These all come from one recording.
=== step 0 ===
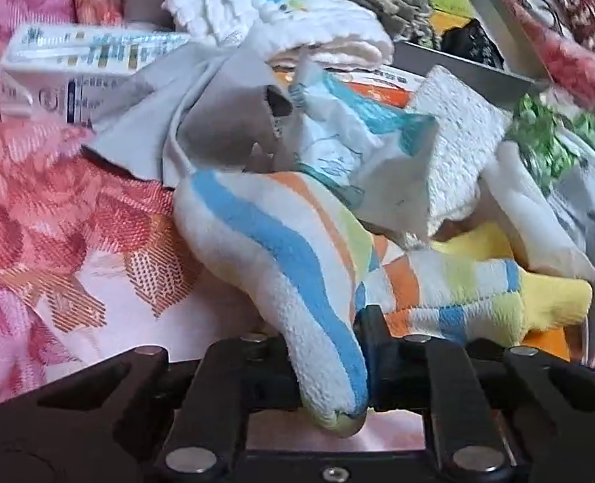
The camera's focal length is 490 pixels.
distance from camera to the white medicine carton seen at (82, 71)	20.9cm
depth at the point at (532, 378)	8.2cm
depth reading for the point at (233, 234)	13.4cm
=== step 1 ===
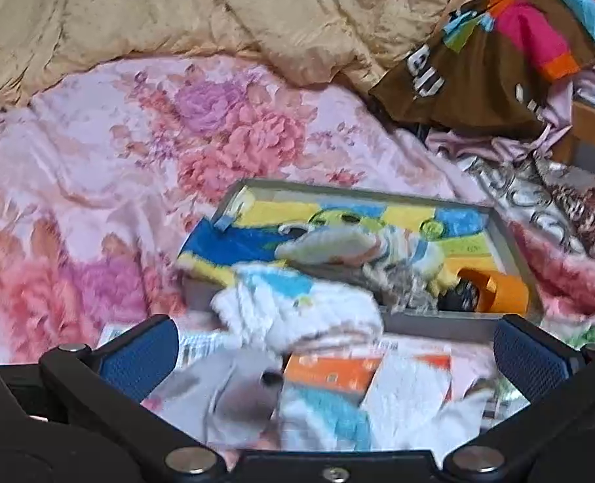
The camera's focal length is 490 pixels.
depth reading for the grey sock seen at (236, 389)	30.0cm
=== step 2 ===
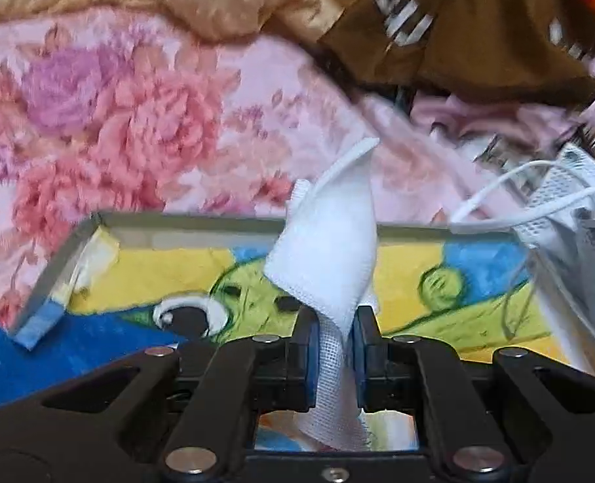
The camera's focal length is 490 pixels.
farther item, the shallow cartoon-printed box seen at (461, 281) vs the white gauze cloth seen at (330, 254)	the shallow cartoon-printed box
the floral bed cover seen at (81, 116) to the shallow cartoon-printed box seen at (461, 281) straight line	40.4cm
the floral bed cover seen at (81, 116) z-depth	47.1cm
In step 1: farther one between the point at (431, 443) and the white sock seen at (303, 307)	the white sock seen at (303, 307)
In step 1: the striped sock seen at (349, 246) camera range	44.0cm
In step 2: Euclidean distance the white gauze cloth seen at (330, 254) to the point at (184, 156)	36.5cm
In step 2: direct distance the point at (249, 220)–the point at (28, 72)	33.5cm
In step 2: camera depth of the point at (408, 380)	10.2cm
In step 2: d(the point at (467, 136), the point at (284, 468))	49.5cm
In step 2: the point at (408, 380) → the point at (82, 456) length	6.9cm
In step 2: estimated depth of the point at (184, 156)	48.2cm
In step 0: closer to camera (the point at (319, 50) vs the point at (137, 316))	the point at (137, 316)
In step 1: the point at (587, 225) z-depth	54.9cm
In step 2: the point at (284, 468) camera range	6.1cm
